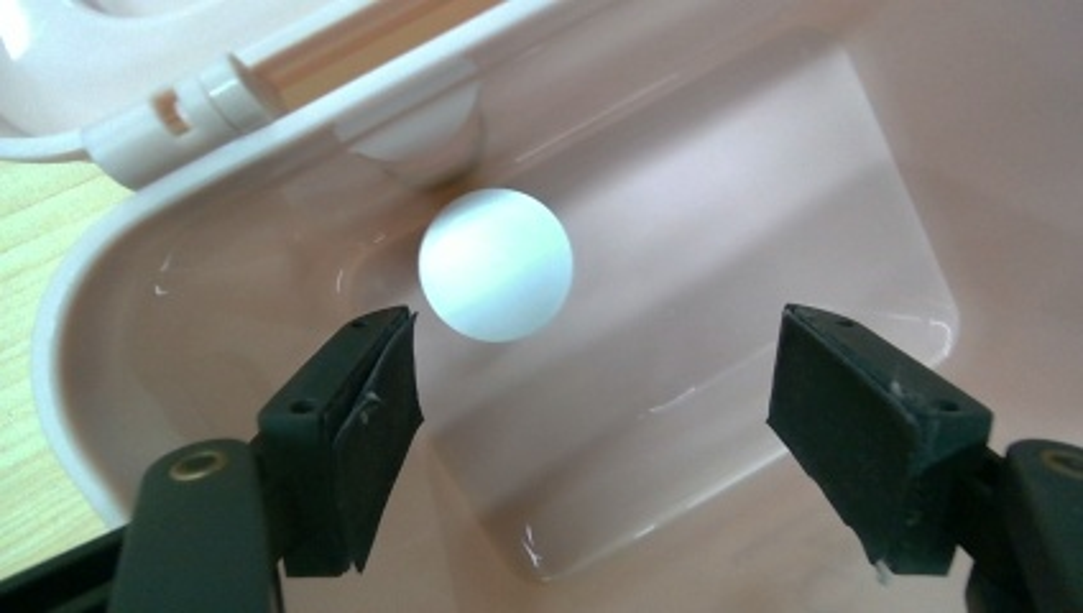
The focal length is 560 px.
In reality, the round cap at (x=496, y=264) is 4.0 cm wide.
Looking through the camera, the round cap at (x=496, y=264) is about 14.2 cm away.
